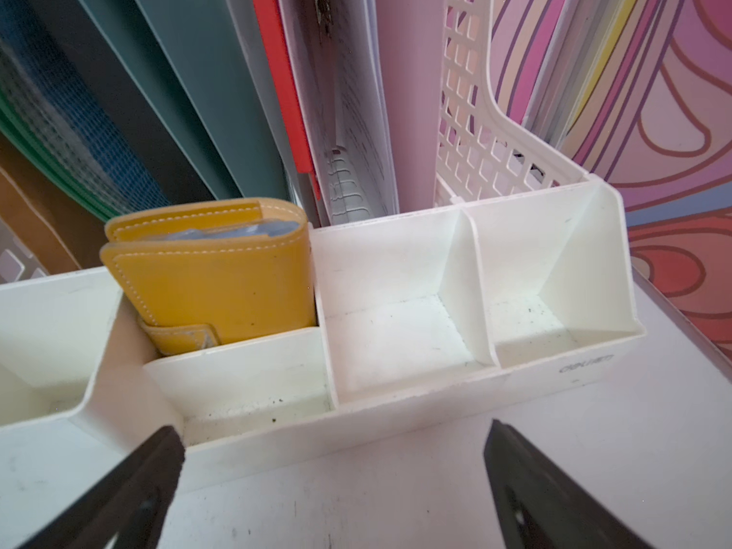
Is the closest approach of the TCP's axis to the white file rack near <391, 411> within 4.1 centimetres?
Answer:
No.
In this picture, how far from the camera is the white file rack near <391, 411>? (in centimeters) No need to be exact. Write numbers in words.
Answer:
Sixteen centimetres.
